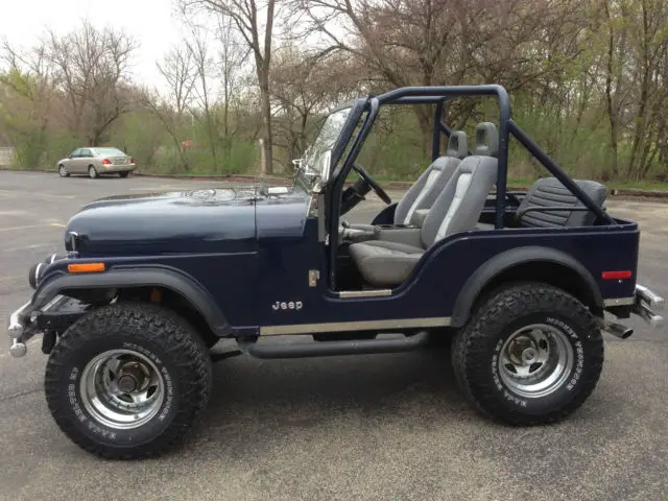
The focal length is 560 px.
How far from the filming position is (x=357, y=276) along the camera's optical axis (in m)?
3.60

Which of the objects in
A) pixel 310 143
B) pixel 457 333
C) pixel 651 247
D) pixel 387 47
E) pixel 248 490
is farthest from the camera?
pixel 387 47

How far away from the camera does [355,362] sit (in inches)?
164

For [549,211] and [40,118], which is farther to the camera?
[40,118]

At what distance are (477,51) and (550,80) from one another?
226cm

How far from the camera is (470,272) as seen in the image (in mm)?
3064

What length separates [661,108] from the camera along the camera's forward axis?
14.4 metres

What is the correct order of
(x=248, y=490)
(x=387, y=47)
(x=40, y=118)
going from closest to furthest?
(x=248, y=490) → (x=387, y=47) → (x=40, y=118)

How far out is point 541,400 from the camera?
3146 millimetres

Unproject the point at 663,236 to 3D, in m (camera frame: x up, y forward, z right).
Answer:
(0.22, 8.84, 5.23)

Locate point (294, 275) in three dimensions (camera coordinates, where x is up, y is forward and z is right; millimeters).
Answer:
(-130, 2953, -208)

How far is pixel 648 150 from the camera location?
15523 millimetres

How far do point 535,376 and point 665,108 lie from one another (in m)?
14.0

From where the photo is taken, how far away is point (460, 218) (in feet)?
11.1

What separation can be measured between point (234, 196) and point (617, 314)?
248cm

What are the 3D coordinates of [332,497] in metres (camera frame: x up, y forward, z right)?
(-1.14, 2.56, -0.01)

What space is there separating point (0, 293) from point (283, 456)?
4.62 metres

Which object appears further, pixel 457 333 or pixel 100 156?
pixel 100 156

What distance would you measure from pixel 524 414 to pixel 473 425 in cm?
29

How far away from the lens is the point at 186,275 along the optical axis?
114 inches

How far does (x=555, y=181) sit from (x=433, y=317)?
155 centimetres

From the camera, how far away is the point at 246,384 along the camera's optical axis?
3816 mm

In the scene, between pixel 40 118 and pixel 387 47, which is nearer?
pixel 387 47
